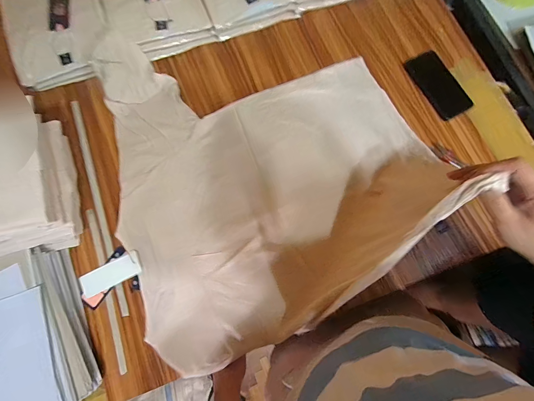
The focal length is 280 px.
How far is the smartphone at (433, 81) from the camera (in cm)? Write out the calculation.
Opposite edges: (414, 56), (459, 115)
True span parallel to the image plane ~ 16.8 cm
Apparent span = sqrt((459 - 414)**2 + (115 - 56)**2) = 74 px
Depth = focal length * true span / apparent span = 280 * 16.8 / 74 = 63.6 cm
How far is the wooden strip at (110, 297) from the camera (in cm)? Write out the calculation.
Opposite edges: (90, 209), (124, 373)
True span parallel to the image plane ~ 32.5 cm
Apparent span = sqrt((124 - 90)**2 + (373 - 209)**2) = 167 px
Depth = focal length * true span / apparent span = 280 * 32.5 / 167 = 54.5 cm
